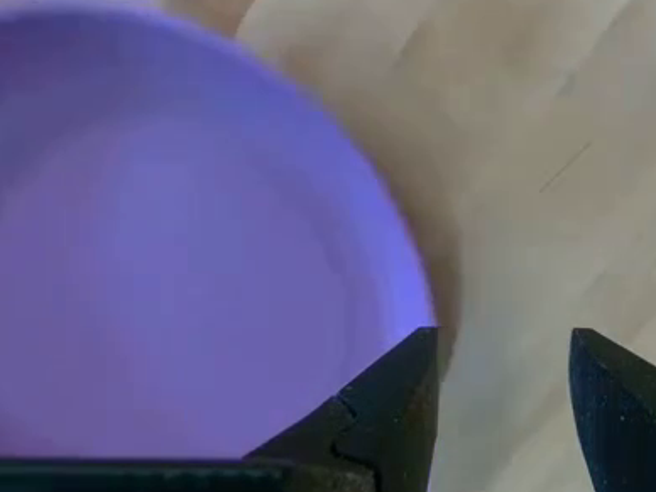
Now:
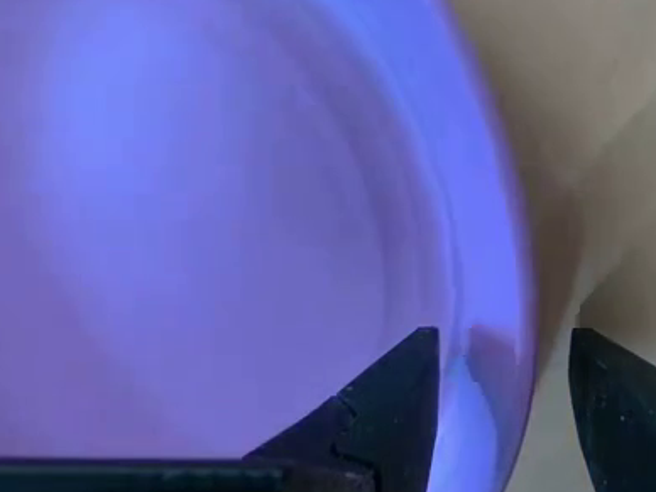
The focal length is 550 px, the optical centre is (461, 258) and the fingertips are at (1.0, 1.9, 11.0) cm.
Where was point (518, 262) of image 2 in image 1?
[422, 292]
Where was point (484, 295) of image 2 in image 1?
[405, 312]
